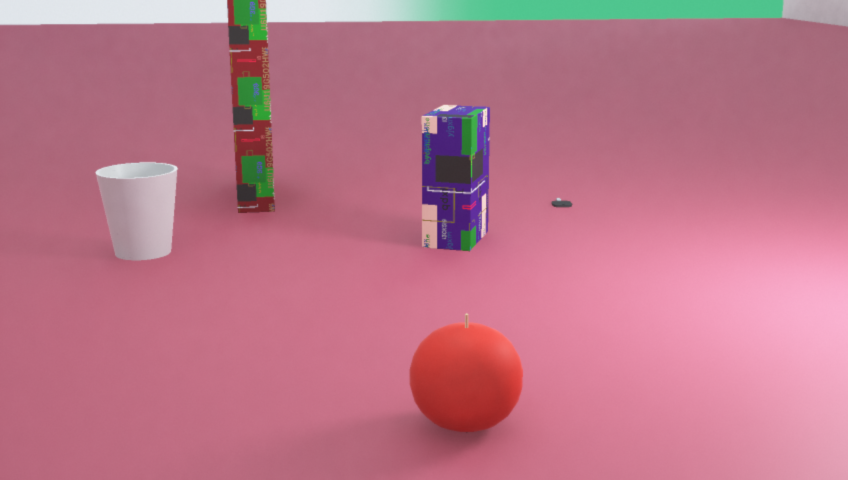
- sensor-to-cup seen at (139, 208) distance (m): 1.16
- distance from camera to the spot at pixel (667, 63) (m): 3.30
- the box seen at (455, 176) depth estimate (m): 1.20
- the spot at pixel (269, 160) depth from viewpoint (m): 1.39
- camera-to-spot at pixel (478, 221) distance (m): 1.25
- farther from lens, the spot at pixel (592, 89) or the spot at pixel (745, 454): spot at pixel (592, 89)
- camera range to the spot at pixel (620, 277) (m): 1.12
